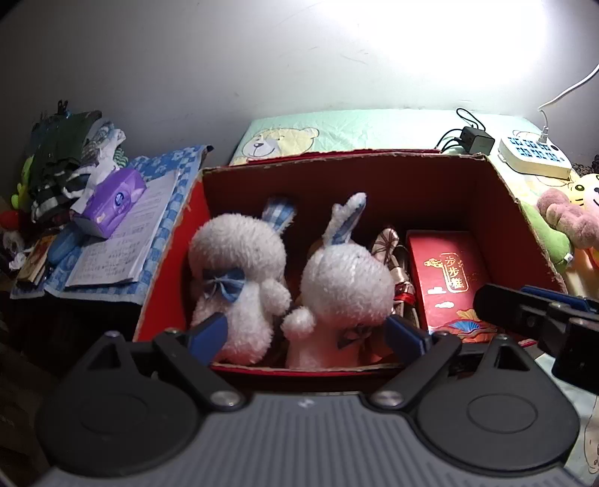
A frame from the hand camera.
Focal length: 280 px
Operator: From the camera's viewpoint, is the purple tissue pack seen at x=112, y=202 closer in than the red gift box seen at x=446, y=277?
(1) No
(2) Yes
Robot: 1
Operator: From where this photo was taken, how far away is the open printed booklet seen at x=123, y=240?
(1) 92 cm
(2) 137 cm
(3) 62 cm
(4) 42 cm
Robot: 4
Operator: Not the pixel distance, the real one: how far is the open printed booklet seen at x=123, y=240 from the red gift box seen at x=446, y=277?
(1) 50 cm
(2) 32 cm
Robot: 1
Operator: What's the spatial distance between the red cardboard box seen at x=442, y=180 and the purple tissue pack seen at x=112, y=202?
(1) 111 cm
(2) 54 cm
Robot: 2
